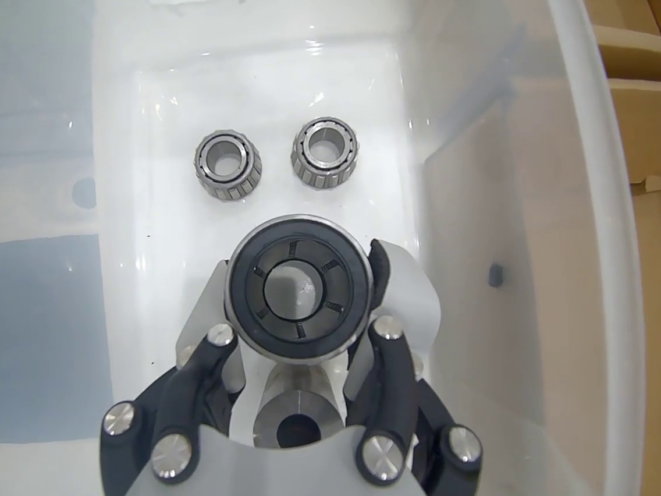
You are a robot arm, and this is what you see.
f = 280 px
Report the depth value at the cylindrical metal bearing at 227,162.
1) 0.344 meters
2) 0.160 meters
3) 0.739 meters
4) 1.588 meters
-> 2) 0.160 meters
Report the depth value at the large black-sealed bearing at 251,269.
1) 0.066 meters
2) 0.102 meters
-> 2) 0.102 meters
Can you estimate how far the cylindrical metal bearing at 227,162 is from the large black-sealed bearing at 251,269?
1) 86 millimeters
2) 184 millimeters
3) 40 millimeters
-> 1) 86 millimeters
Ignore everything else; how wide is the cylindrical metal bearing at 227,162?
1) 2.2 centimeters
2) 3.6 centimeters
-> 2) 3.6 centimeters
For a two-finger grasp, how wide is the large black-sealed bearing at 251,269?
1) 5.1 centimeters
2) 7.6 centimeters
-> 1) 5.1 centimeters
